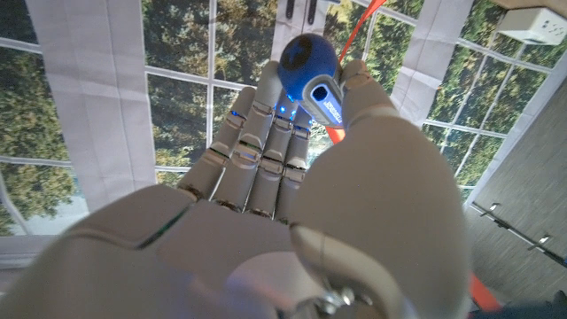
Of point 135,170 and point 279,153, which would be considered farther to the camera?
point 135,170

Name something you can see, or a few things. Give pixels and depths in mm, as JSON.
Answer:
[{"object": "blue-handled screwdriver", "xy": [312, 66], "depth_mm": 99}]

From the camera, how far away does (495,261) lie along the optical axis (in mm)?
1567

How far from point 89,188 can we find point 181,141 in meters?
0.233

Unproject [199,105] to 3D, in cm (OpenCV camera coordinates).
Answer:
(-18.6, -11.9, 42.1)

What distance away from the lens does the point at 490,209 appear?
160.3 centimetres

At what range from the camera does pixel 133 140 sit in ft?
1.390

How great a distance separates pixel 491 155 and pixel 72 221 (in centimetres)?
131.7

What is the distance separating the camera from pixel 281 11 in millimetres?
382

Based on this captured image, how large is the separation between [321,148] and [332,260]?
507 millimetres

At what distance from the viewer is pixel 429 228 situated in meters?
0.046

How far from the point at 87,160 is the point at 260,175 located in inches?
20.17

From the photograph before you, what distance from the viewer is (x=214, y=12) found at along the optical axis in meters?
0.361

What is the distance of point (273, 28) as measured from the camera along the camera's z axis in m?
0.389

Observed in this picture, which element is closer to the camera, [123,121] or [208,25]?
[208,25]

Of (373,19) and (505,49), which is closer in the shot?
(373,19)

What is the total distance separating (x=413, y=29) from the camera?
0.470 meters

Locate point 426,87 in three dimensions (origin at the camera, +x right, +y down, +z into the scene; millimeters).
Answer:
(389, -203, 548)
